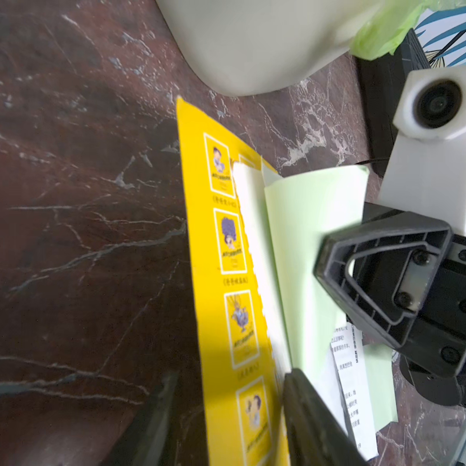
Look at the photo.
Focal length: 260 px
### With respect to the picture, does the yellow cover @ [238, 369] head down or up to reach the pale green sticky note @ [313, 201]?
up

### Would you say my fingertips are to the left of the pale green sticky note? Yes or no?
yes

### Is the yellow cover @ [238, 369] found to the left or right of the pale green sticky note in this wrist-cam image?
left

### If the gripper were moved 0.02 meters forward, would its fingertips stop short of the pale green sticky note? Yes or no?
yes

